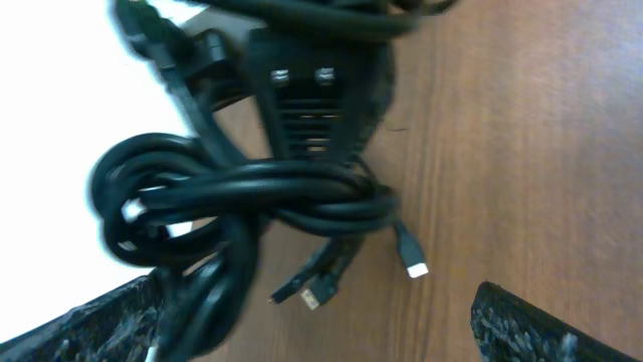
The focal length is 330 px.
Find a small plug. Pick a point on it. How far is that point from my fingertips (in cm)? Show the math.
Where the fingertips would meet: at (318, 297), depth ~ 9.5 cm
Small plug: at (409, 247), depth ~ 30.9 cm
Forward = object depth - fingertip depth = 30.9 - 9.5 = 21.4 cm
Right of the fingertips ~ 8.4 cm
Down from the fingertips ~ 2.9 cm
Distance = sqrt(forward**2 + right**2 + down**2) = sqrt(21.4**2 + 8.4**2 + 2.9**2) = 23.2 cm
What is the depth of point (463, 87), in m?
0.314
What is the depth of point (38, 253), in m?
0.403
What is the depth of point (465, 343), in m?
0.263
